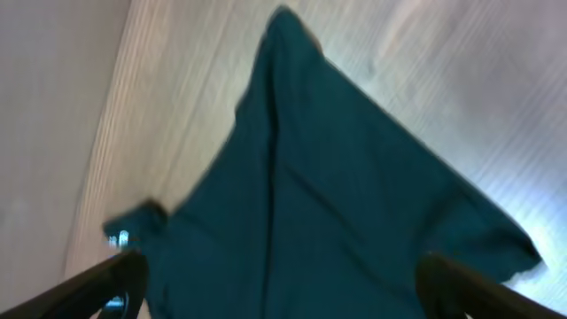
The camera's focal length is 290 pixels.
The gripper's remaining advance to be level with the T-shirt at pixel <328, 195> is 25.6 centimetres.
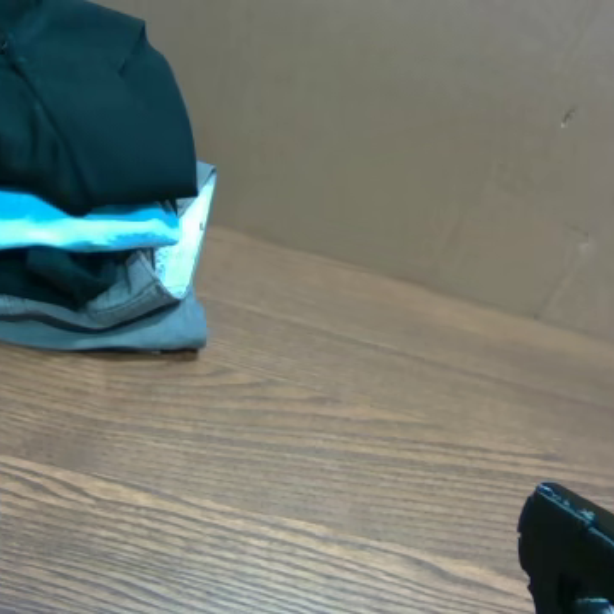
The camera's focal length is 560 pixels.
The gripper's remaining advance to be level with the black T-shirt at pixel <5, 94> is 25.5 centimetres.
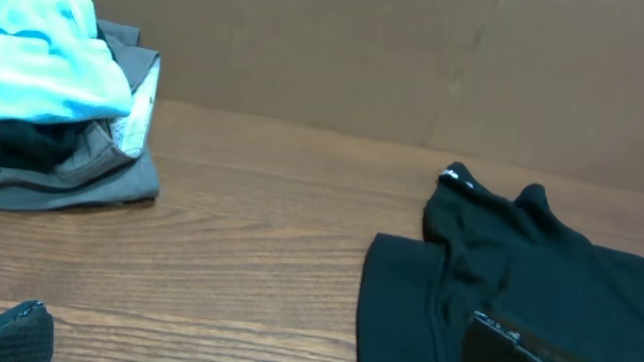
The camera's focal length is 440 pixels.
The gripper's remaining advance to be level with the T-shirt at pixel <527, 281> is 26.6 centimetres.
